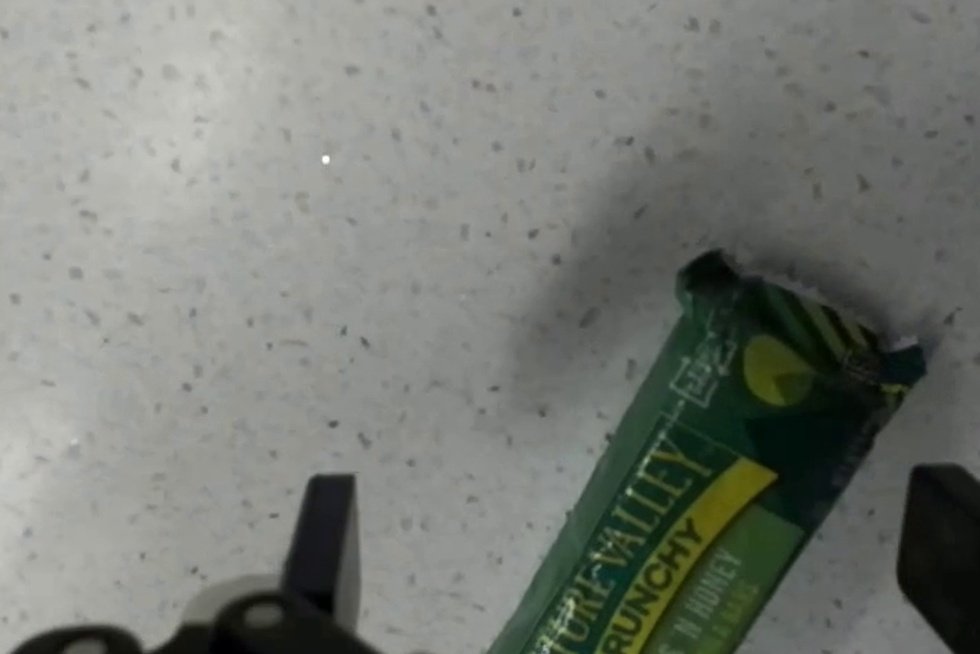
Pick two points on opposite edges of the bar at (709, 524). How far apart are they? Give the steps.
True size: about 4.0 cm
Edge pixels: (595, 466), (790, 565)
Size in pixels = sqrt((790 - 595)^2 + (565 - 466)^2) = 219 px
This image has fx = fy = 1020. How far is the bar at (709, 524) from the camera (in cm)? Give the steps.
Depth = focal length * true size / size in pixels = 1020 * 4.0 / 219 = 18.6 cm
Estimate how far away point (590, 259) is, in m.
0.202
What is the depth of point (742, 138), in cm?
19.6
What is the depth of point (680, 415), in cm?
18.5
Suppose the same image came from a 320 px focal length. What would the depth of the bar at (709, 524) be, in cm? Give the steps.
Depth = focal length * true size / size in pixels = 320 * 4.0 / 219 = 5.8 cm
